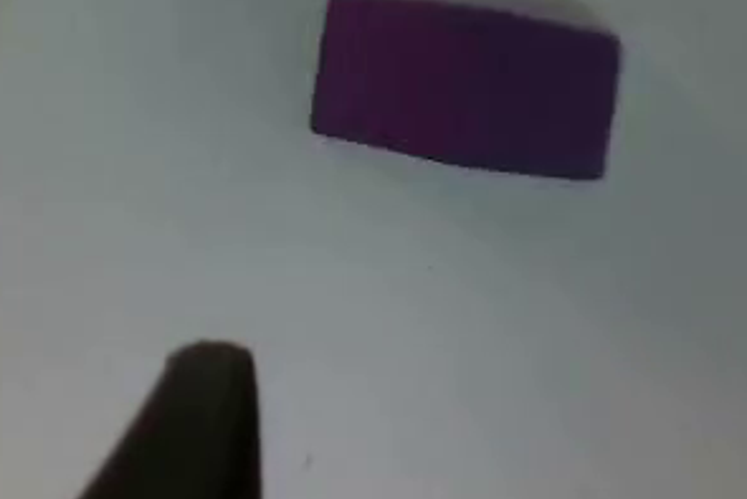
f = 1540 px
Tell me the actual length of the purple block. Answer in millimeters.
57

Measured side to side, is the purple block larger than 63 millimetres? Reply YES or NO.
NO

